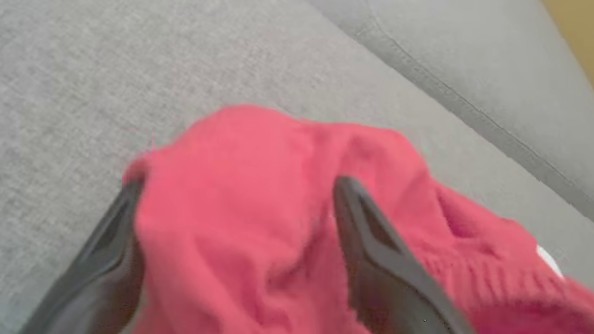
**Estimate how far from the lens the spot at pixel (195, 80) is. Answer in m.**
The camera is 0.175m from the spot at pixel (195, 80).

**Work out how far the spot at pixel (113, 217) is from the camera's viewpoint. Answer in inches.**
It's roughly 3.4in from the lens.

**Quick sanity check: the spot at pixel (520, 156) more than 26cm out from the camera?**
Yes

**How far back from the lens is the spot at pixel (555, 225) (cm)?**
It's roughly 31.8cm from the lens.

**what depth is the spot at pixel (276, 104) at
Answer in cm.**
Approximately 19.7cm.

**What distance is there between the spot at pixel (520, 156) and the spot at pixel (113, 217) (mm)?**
That's roughly 533mm.

